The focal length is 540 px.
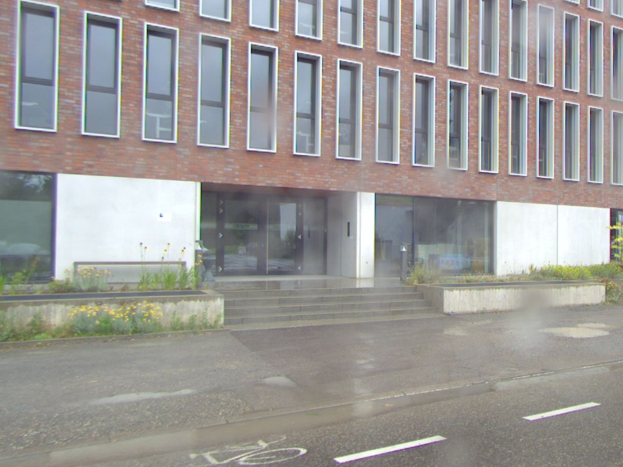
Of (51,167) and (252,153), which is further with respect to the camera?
(252,153)

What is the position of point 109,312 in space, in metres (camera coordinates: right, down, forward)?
(-3.46, 1.32, 10.11)

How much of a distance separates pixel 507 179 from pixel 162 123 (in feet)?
38.4

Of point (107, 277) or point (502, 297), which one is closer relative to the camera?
point (502, 297)

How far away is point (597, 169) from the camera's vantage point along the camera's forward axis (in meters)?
20.6

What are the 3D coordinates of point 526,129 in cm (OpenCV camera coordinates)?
(803, -374, 1939)

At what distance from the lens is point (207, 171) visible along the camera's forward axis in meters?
15.4

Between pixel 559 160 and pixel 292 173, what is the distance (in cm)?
1076

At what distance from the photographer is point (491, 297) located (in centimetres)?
1331

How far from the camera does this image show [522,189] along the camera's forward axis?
19.2 meters

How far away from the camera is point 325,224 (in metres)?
19.0

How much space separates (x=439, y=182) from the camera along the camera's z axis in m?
18.0

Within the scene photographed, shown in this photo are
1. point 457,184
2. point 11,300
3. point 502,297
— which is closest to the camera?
point 11,300

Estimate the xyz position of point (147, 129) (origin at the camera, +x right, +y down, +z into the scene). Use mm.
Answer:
(-4866, -3038, 17370)

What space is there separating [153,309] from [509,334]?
6.39 m

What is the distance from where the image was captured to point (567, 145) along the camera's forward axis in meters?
20.4

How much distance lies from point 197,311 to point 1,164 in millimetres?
6516

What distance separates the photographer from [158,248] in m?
14.9

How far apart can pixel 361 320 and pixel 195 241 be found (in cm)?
443

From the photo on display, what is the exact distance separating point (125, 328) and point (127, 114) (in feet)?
22.0

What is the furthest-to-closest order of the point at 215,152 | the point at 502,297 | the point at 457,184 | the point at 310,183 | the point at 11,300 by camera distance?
the point at 457,184 → the point at 310,183 → the point at 215,152 → the point at 502,297 → the point at 11,300

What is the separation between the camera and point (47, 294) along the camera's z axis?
999cm

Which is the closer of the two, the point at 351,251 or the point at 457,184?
the point at 351,251
